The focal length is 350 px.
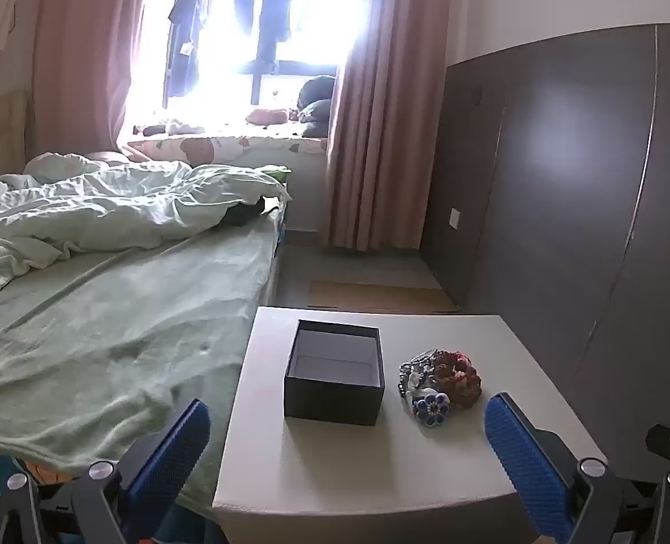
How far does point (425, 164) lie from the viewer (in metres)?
1.857

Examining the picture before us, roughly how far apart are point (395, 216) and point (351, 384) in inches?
67.78

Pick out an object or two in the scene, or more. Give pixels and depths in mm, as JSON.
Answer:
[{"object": "open black box", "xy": [334, 380], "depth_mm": 352}, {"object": "low white table", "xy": [348, 465], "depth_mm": 305}, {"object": "bed", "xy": [65, 316], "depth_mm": 468}, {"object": "dark wardrobe wall", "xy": [631, 192], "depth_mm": 578}]

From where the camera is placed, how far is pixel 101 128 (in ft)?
5.130

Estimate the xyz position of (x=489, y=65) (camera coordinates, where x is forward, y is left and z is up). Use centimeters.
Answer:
(123.3, -66.5, 92.7)

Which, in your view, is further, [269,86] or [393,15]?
[269,86]

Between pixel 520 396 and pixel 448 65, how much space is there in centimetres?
189.2

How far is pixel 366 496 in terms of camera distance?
10.61 inches

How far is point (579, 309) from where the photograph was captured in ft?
2.510

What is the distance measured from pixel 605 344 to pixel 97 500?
93.6 centimetres

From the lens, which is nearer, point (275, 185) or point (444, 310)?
point (275, 185)

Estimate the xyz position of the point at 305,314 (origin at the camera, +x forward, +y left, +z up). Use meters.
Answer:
(0.570, 0.048, -0.069)

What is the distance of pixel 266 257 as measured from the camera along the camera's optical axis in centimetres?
83.2

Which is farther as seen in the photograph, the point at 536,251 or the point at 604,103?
the point at 536,251

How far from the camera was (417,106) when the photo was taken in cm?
170.3

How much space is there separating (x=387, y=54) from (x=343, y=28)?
27.1 centimetres

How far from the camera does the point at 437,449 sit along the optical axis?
327 mm

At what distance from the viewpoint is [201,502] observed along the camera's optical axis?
10.04 inches
